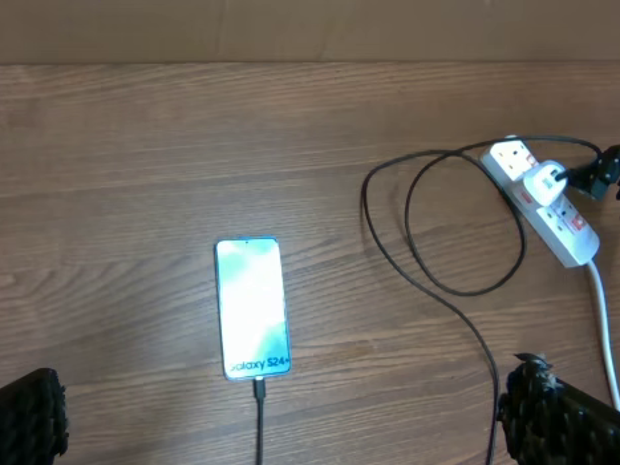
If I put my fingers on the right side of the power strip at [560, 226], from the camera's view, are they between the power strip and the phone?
no
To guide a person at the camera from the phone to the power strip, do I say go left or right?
right
